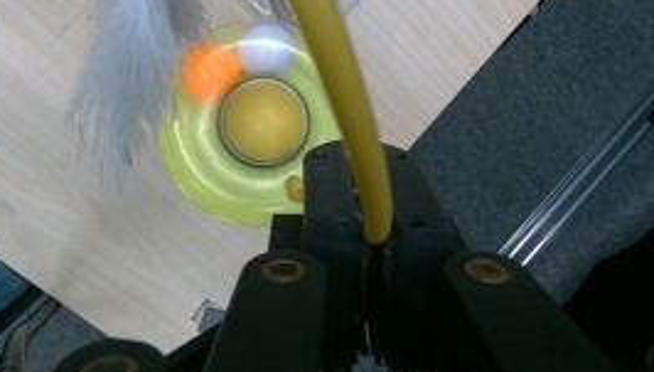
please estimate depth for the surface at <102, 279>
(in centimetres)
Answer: 39.1 centimetres
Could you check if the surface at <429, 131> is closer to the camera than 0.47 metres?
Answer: nope
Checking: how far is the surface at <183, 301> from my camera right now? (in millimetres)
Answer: 409 millimetres
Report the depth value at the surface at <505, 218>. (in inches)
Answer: 48.1 inches
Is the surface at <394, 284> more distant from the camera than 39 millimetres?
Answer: yep
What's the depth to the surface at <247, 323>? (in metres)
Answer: 0.063 metres
